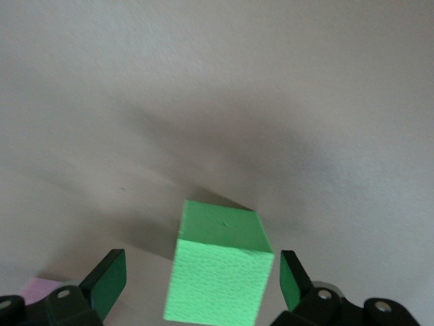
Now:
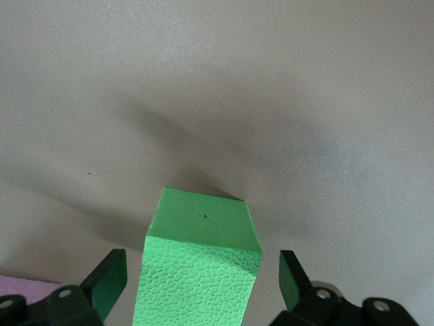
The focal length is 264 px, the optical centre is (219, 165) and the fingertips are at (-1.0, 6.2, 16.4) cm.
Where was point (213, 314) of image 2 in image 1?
[232, 307]
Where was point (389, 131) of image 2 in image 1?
[379, 149]
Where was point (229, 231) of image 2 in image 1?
[245, 236]
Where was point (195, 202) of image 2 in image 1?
[214, 212]
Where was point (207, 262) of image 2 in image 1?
[227, 261]
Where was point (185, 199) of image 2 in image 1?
[205, 210]
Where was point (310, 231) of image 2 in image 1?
[314, 237]
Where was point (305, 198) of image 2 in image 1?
[309, 209]
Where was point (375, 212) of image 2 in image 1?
[371, 221]
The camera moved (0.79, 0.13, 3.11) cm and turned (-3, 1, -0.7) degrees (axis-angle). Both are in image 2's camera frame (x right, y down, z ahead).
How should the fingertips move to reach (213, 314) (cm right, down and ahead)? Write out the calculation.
Same point in image 1: (232, 307)
Lens distortion: small
With the camera's turn undone = (232, 307) rotated by (3, -1, 0.7) degrees = (225, 290)
Disparity in y = 290 − 314 = -24 px
Pixels from centre = 290 − 165 = 125 px
Depth = (focal length × move down − pixels from centre × move ahead) ÷ disparity = (264 × 0.13 − 125 × 3.11) ÷ (-24) = (34.32 − 388.75) ÷ (-24) = -354.43 ÷ (-24) = 14.8 cm
Right of the camera = (x − centre x) × depth ÷ focal length = (213 − 219) × 14.8 ÷ 264 = -0.3 cm
Down from the camera = (y − centre y) × depth ÷ focal length = (314 − 165) × 14.8 ÷ 264 = 8.4 cm
Offset = (right, down, depth) − fingertips = (-0.3, 8.4, 14.8) − (-1.0, 6.2, 16.4) = (0.7, 2.2, -1.6) cm
Would the fingertips close on that exact spot? no
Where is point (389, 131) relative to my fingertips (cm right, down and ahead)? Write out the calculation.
Same point in image 1: (379, 149)
Lens distortion: small
With the camera's turn undone = (379, 149) rotated by (3, -1, 0.7) degrees = (374, 137)
Disparity in x = 374 − 389 = -15 px
Pixels from centre = 374 − 219 = 155 px
Depth = (focal length × move right − pixels from centre × move ahead) ÷ disparity = (264 × 0.79 − 155 × 3.11) ÷ (-15) = (208.56 − 482.05) ÷ (-15) = -273.49 ÷ (-15) = 18.2 cm
Right of the camera ≈ 11.9 cm
Down from the camera ≈ -2.4 cm
Offset = (right, down, depth) − fingertips = (11.9, -2.4, 18.2) − (-1.0, 6.2, 16.4) = (12.9, -8.6, 1.8) cm
Would the fingertips close on that exact spot? no
